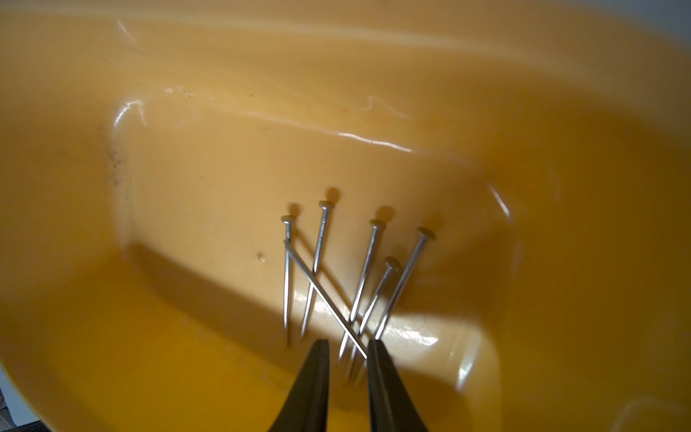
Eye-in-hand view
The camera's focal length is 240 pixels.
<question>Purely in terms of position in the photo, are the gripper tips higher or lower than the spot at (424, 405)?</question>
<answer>Higher</answer>
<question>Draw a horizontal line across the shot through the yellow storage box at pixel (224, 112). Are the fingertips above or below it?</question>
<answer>Below</answer>
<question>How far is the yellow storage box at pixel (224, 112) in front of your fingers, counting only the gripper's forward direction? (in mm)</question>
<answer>60 millimetres</answer>
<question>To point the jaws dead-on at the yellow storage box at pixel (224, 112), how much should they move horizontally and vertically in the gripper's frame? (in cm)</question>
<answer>Left by 5.9 centimetres, then up by 7.7 centimetres</answer>
